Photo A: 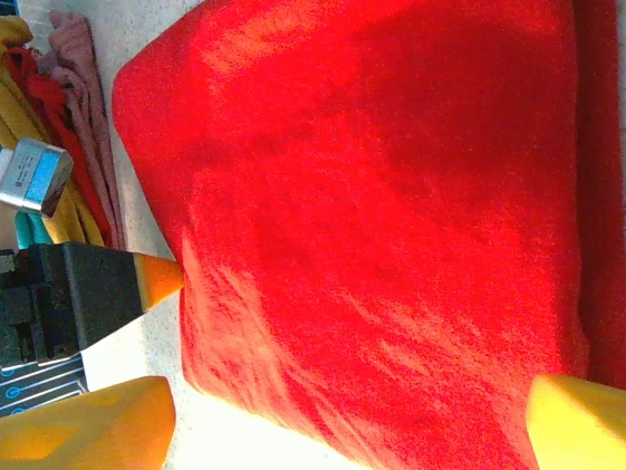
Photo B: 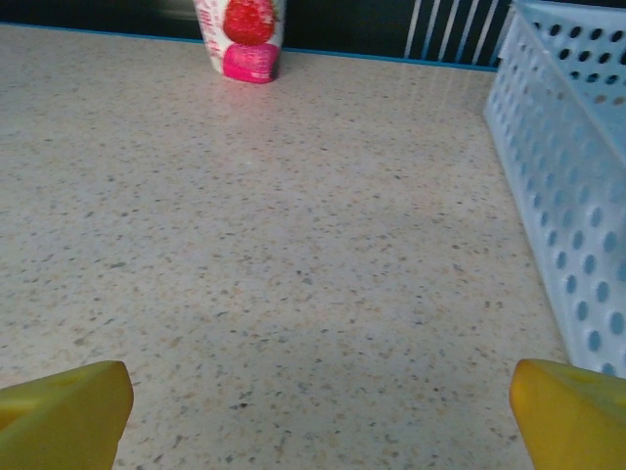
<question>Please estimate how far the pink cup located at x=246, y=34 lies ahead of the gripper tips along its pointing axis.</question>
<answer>275 mm.</answer>
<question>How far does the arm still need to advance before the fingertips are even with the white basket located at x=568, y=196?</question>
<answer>112 mm.</answer>
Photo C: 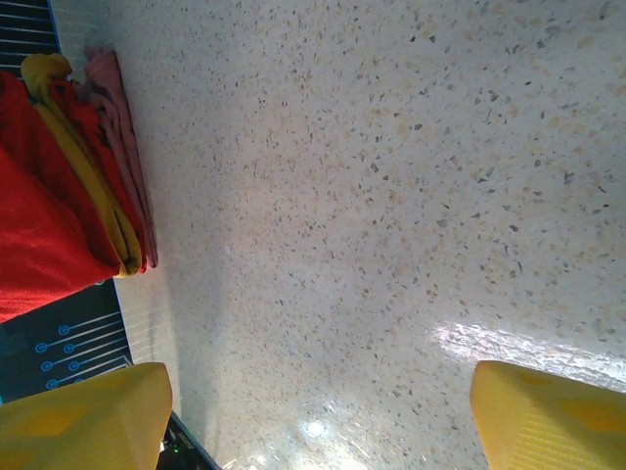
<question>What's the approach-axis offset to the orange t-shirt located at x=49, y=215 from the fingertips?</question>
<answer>242 mm.</answer>
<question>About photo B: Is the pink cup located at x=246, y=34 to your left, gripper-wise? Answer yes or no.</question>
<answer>Yes.</answer>
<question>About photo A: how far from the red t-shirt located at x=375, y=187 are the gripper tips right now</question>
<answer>73 mm.</answer>
